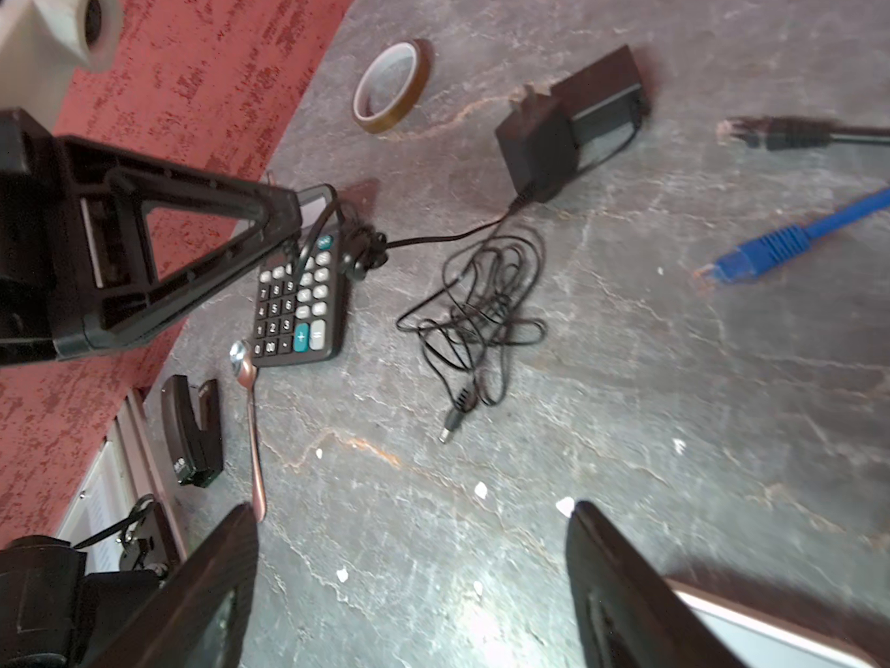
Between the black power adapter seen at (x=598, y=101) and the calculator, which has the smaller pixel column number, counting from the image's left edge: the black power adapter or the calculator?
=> The calculator.
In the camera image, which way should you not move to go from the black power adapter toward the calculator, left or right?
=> Right.
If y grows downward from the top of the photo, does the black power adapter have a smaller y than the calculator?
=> Yes.
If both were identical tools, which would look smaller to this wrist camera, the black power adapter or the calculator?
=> The calculator.
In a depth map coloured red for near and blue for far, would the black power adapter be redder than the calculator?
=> Yes.
